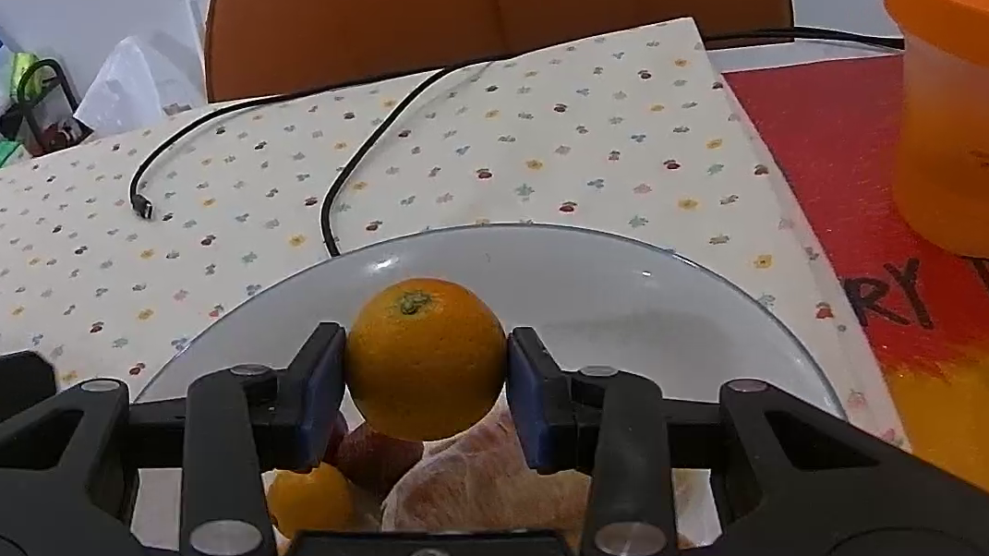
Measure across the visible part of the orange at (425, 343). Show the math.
Actual size ≈ 3.2 cm
Edges: (425, 279), (425, 440)
Size in pixels = 440 − 279 = 161 px
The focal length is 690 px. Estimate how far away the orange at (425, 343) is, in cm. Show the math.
Distance from the camera = focal length × actual size / size in pixels = 690 × 3.2 / 161 = 13.7 cm
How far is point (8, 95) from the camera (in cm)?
162.4
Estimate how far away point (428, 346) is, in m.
0.125
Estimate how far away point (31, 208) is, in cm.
42.0
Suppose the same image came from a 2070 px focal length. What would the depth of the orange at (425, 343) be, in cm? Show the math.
Distance from the camera = focal length × actual size / size in pixels = 2070 × 3.2 / 161 = 41.1 cm
